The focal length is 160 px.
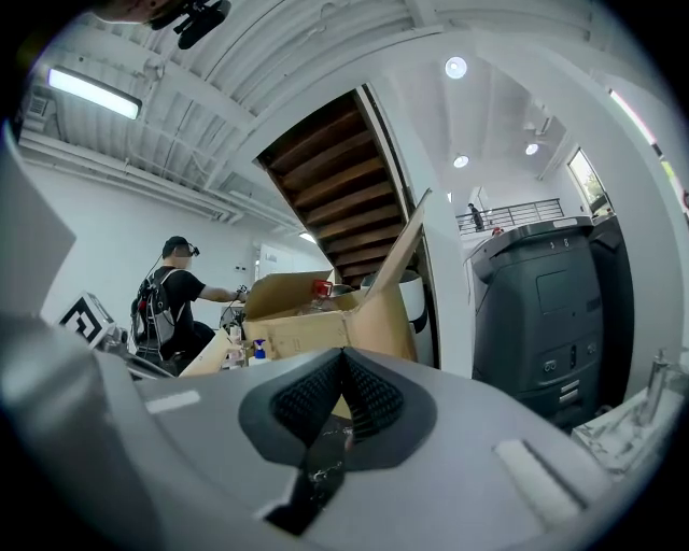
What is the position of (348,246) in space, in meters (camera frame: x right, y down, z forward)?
(0.036, -0.341, 2.258)

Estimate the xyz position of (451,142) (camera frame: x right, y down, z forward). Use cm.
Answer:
(255.1, -310.7, 289.9)

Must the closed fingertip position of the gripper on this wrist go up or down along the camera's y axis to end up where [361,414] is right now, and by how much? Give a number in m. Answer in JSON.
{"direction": "down", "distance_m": 0.027}

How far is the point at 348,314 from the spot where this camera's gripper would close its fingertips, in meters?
0.209

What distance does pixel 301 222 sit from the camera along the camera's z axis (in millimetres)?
2048

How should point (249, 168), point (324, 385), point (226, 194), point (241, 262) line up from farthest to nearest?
point (241, 262) > point (226, 194) > point (249, 168) > point (324, 385)

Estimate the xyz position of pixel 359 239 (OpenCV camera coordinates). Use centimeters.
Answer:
(18.1, -43.4, 218.5)

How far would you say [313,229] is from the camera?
2204 millimetres

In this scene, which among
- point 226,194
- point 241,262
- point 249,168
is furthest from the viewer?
point 241,262

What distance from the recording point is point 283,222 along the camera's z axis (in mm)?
2702

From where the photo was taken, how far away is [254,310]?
61.0cm

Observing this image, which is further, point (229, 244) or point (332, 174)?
point (229, 244)

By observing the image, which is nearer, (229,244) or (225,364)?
(225,364)

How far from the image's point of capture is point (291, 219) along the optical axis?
2680mm

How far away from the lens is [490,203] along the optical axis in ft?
13.126

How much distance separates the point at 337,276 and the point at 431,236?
2.278 metres

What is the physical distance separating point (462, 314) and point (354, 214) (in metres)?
1.789

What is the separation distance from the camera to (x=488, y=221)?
4223mm

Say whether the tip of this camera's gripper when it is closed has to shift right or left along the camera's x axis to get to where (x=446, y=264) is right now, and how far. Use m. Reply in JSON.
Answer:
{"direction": "right", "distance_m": 0.320}

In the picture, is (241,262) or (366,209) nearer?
(366,209)

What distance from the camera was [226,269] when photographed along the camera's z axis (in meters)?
2.239

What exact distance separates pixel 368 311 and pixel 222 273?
104.99 inches

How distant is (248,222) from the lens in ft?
8.642

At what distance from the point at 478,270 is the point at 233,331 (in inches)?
39.57

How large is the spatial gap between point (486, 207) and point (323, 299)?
20.685ft

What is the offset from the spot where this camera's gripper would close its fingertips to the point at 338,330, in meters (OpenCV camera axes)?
(-0.008, 0.068, 0.213)

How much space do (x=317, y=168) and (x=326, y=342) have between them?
175.2cm
